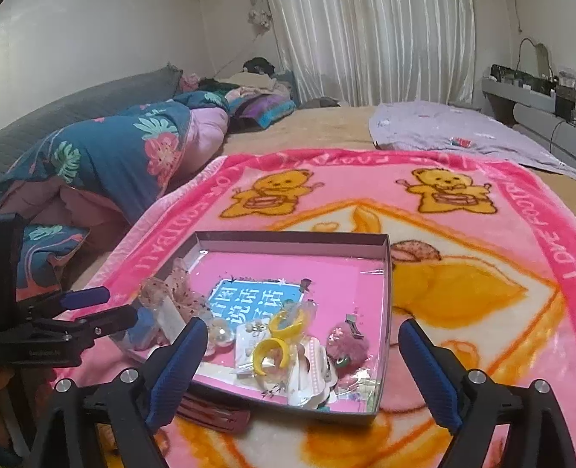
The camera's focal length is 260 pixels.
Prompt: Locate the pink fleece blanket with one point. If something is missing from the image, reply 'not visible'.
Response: (496, 244)

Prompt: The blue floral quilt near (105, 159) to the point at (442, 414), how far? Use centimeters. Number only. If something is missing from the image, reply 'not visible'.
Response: 64.8

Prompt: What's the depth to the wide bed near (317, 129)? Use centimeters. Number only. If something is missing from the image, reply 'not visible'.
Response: 105.4

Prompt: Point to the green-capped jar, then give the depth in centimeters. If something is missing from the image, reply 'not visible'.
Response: not visible

